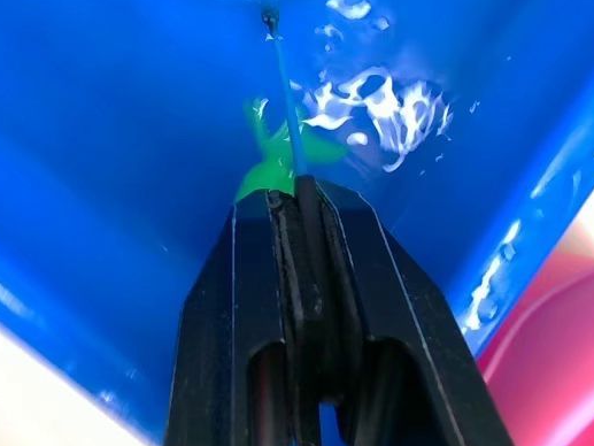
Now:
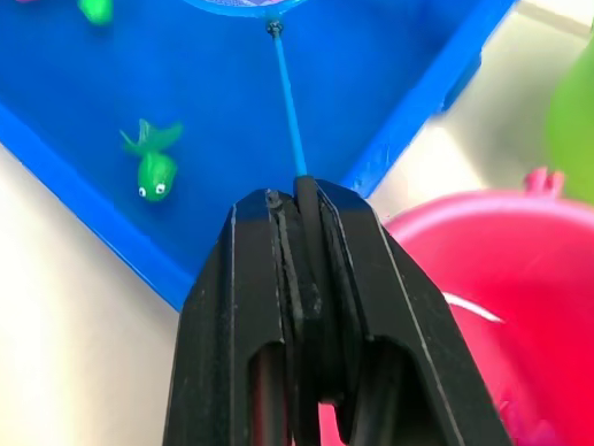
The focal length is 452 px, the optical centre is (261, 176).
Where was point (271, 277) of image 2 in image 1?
on the gripper
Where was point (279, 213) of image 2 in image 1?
on the gripper
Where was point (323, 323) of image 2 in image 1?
on the gripper
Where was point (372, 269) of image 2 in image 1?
on the gripper
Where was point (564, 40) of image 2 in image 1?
out of view
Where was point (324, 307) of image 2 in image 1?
on the gripper
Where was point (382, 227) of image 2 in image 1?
on the gripper
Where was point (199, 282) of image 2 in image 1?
on the gripper
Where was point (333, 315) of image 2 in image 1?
on the gripper
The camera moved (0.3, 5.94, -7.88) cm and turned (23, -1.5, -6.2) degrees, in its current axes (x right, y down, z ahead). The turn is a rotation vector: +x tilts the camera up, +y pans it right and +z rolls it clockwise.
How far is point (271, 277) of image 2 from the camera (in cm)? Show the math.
Match in image 1: it moves with the camera, so can't triangulate
Depth by eye ≈ 6.2 cm
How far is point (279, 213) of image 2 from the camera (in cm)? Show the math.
Match in image 1: it moves with the camera, so can't triangulate
Depth by eye ≈ 7.6 cm
